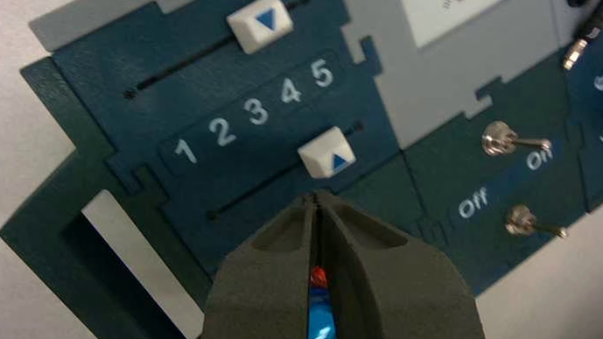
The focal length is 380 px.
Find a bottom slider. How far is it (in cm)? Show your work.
Location: (327, 152)
Endpoints: (306, 167), (347, 143)
Size in pixels = √((347 - 306)² + (167 - 143)²) = 48 px
Actual size ≈ 1.9 cm
Depth = focal length × actual size / size in pixels = 380 × 1.9 / 48 = 15.0 cm
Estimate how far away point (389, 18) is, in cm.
15.4
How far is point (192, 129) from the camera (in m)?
0.139
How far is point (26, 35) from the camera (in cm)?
18.8
